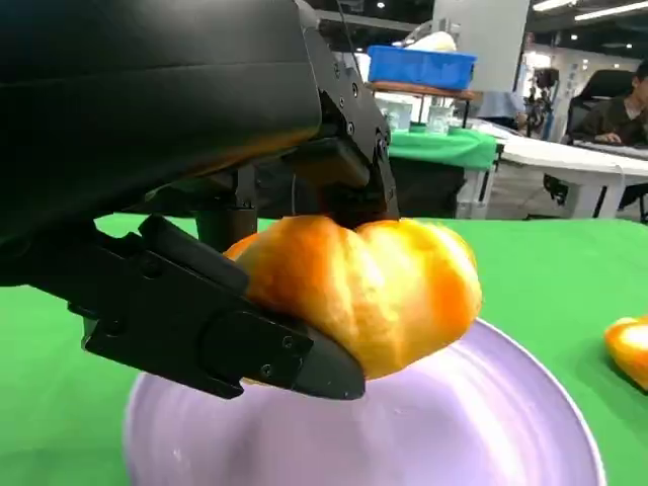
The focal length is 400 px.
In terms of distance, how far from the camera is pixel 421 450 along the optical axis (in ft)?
0.580

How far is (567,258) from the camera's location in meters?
0.445

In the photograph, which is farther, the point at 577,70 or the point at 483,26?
the point at 577,70

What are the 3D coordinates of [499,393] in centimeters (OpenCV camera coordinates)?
(8.7, 7.7, 20.3)

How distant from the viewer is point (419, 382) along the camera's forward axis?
0.711ft

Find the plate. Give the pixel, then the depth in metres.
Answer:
(487,424), 0.191 metres

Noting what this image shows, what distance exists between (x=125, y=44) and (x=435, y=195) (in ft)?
2.908

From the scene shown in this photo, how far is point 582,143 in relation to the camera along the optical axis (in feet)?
8.671

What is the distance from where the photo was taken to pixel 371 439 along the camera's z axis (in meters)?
0.180

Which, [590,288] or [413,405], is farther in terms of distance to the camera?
[590,288]

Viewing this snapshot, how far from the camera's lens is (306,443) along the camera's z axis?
0.572 feet

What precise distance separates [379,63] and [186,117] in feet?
3.094

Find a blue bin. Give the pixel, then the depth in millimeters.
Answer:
[420,65], 902 millimeters

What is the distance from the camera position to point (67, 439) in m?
0.171

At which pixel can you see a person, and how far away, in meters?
(618, 106), 2.865 meters

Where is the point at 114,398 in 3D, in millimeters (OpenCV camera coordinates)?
(-107, 77, 196)

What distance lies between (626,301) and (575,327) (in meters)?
0.095

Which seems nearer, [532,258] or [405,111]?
[532,258]

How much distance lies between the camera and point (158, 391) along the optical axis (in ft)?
0.572

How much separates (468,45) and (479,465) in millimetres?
1399

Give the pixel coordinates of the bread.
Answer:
[365,282]
